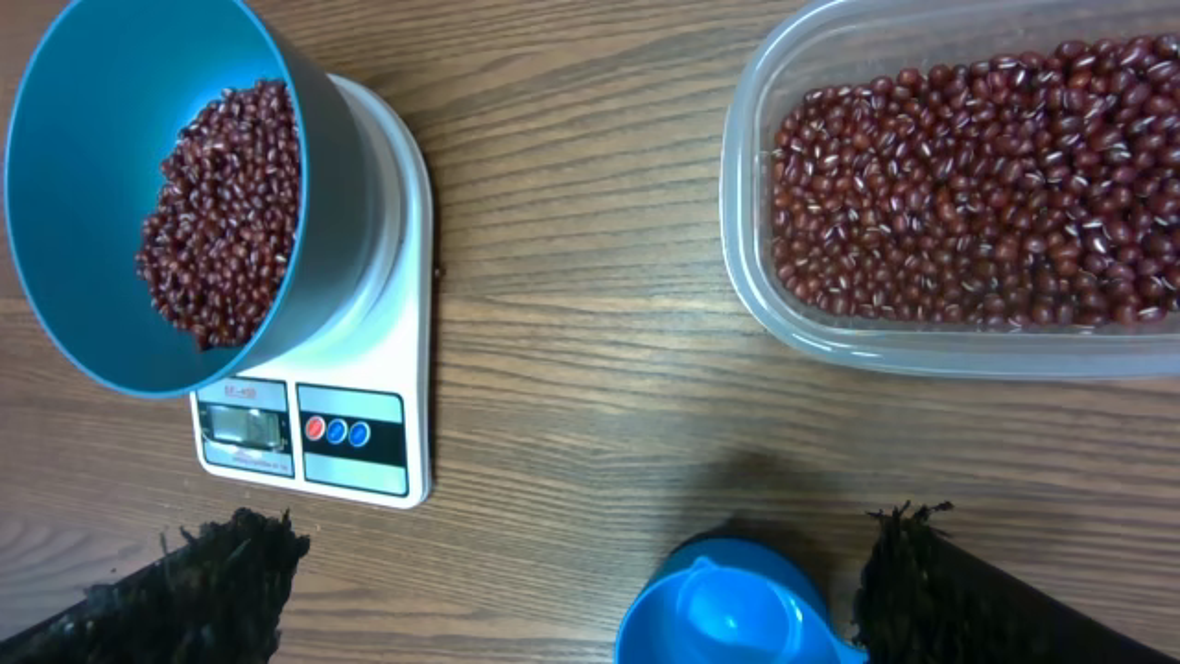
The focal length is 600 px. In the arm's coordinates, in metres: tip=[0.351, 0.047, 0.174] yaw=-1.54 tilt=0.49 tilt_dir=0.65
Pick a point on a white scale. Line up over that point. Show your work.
White scale: pixel (314, 425)
Spot straight below the gripper: (706, 392)
Error right in the image ≈ -0.204 m
Error up in the image ≈ -0.026 m
Image right, in the arm's axes = (cos(yaw), sin(yaw)) = (cos(-1.54), sin(-1.54)) = (0.031, -1.000)
Image up, in the arm's axes = (-sin(yaw), cos(yaw)) = (1.000, 0.031)
Move = error right * image right + error up * image up = -0.204 * (0.031, -1.000) + (-0.026) * (1.000, 0.031) = (-0.032, 0.203) m
Target = tip + move = (0.351, 0.047) + (-0.032, 0.203) = (0.319, 0.250) m
Distance to move = sqrt((-0.032)^2 + 0.203^2) = 0.206 m
Already lined up (within 0.02 m)? 0.206 >= 0.02, so no
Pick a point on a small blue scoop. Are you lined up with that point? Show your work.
Small blue scoop: pixel (727, 609)
Spot straight below the gripper: (706, 392)
Error right in the image ≈ 0.012 m
Error up in the image ≈ -0.096 m
Image right, in the arm's axes = (cos(yaw), sin(yaw)) = (cos(-1.54), sin(-1.54)) = (0.031, -1.000)
Image up, in the arm's axes = (-sin(yaw), cos(yaw)) = (1.000, 0.031)
Move = error right * image right + error up * image up = 0.012 * (0.031, -1.000) + (-0.096) * (1.000, 0.031) = (-0.096, -0.015) m
Target = tip + move = (0.351, 0.047) + (-0.096, -0.015) = (0.255, 0.032) m
Distance to move = sqrt((-0.096)^2 + (-0.015)^2) = 0.097 m
Lined up (within 0.02 m)? 0.097 >= 0.02, so no
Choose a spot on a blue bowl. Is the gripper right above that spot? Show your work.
Blue bowl: pixel (137, 58)
Spot straight below the gripper: (706, 392)
Error right in the image ≈ -0.248 m
Error up in the image ≈ 0.150 m
Image right, in the arm's axes = (cos(yaw), sin(yaw)) = (cos(-1.54), sin(-1.54)) = (0.031, -1.000)
Image up, in the arm's axes = (-sin(yaw), cos(yaw)) = (1.000, 0.031)
Move = error right * image right + error up * image up = -0.248 * (0.031, -1.000) + 0.150 * (1.000, 0.031) = (0.142, 0.253) m
Target = tip + move = (0.351, 0.047) + (0.142, 0.253) = (0.493, 0.300) m
Distance to move = sqrt(0.142^2 + 0.253^2) = 0.290 m
Lined up (within 0.02 m)? 0.290 >= 0.02, so no
